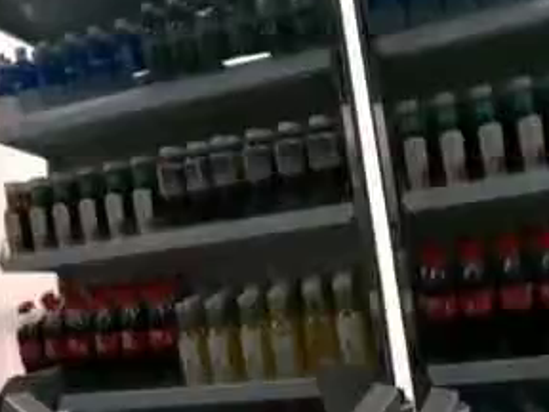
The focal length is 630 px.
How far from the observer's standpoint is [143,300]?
1491 mm

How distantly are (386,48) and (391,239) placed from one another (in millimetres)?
412

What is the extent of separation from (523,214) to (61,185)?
1.123 metres

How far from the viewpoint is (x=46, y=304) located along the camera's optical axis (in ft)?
5.153

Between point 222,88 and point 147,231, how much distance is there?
0.376m

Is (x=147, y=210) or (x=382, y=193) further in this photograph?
(x=147, y=210)

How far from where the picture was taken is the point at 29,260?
152.4 centimetres

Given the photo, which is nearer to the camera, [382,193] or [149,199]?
[382,193]

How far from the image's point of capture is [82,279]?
182.9 centimetres

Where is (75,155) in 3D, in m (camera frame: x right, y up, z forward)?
(-0.604, 0.154, 1.858)

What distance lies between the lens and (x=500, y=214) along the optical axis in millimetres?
1599

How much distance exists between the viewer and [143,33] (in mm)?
1538

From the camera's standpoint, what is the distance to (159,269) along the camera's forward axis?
5.850ft

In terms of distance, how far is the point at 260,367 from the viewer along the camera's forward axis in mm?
1396

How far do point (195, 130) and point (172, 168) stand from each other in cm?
27.6

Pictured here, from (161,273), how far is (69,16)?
2.556 ft

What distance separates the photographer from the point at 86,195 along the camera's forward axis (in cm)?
152.8

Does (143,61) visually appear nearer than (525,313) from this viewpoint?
No

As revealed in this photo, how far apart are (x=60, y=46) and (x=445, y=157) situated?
3.203 ft

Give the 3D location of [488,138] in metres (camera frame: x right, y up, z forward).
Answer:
(0.427, 0.135, 1.371)

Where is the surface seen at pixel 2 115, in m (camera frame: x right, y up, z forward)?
(-0.732, 0.246, 1.630)
